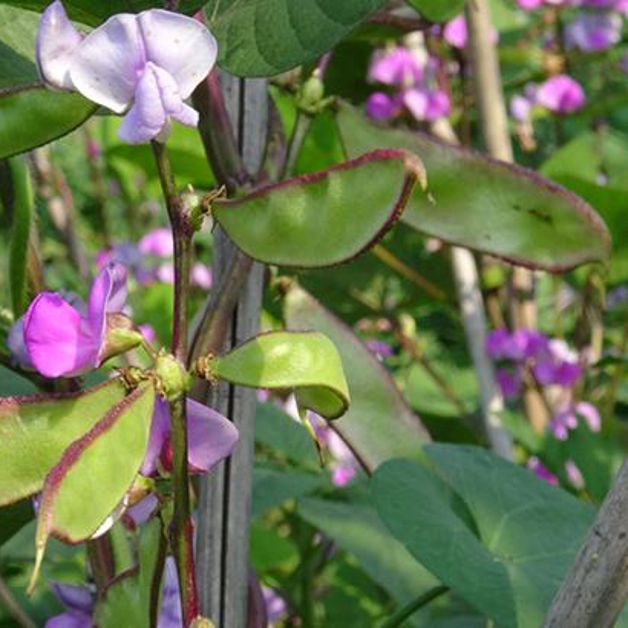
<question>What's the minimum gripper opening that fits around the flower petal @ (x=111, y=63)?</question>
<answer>I'd put it at 1.6 centimeters.</answer>
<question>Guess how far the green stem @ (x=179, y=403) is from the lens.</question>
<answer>I'd estimate 39.9 centimeters.</answer>
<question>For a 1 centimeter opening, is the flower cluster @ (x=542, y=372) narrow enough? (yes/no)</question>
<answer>no</answer>
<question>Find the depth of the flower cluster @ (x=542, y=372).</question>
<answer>Its depth is about 92.5 centimeters.</answer>
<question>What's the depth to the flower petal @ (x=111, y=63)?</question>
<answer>I'd say 39.6 centimeters.</answer>
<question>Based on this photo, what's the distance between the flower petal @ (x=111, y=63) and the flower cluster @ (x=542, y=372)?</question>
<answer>Around 55.8 centimeters.</answer>
